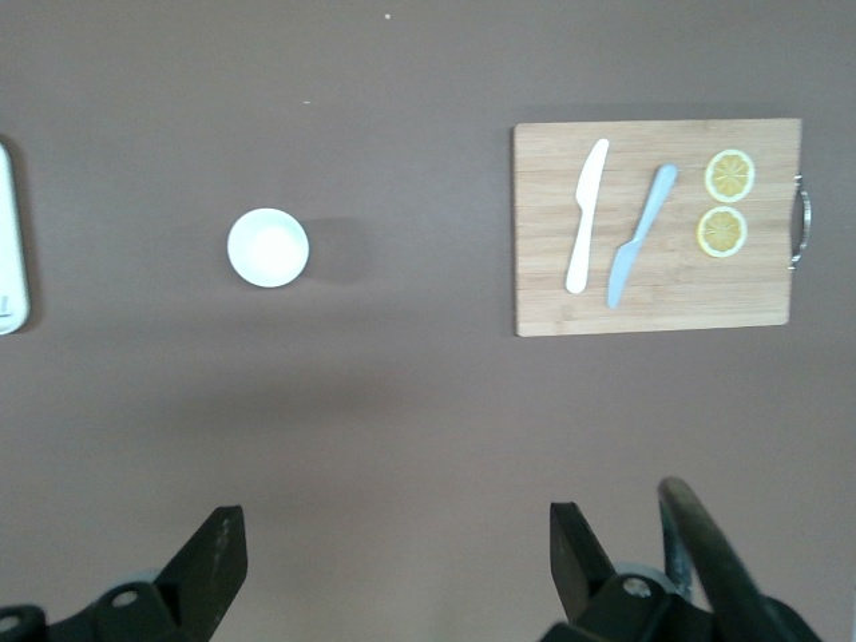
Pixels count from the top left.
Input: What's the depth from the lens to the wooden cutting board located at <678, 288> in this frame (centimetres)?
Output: About 61.5 centimetres from the camera.
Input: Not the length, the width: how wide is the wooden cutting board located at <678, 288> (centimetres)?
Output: Just about 33.0 centimetres.
